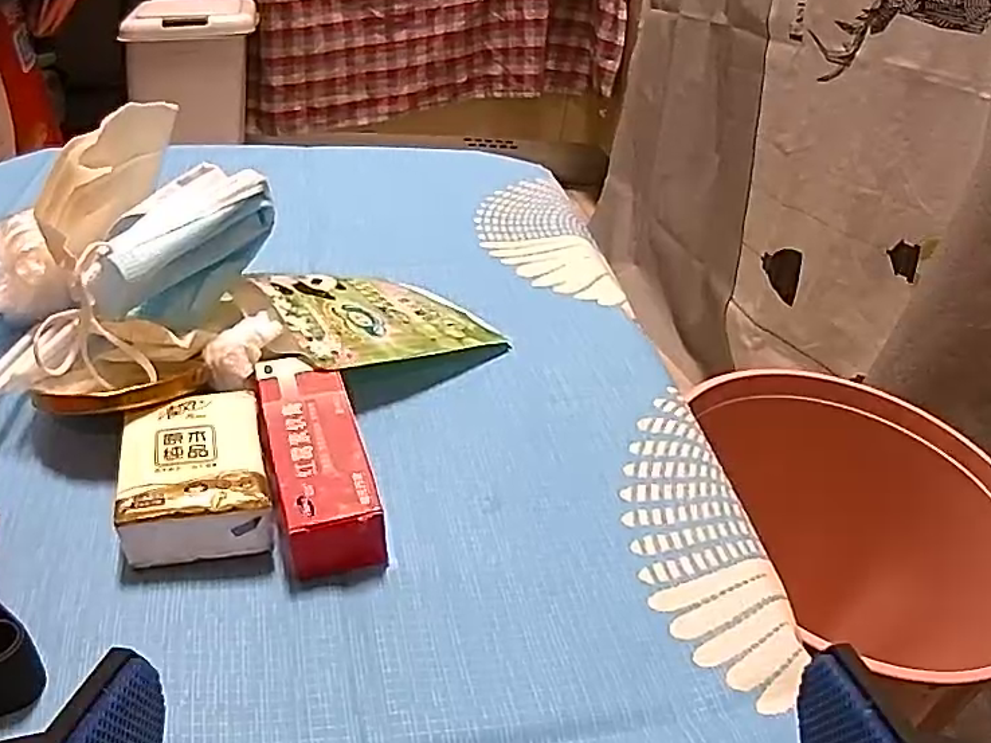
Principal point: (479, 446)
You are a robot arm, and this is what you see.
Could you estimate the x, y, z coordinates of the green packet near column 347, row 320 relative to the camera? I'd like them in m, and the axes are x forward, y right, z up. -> (0.366, -0.062, 0.046)
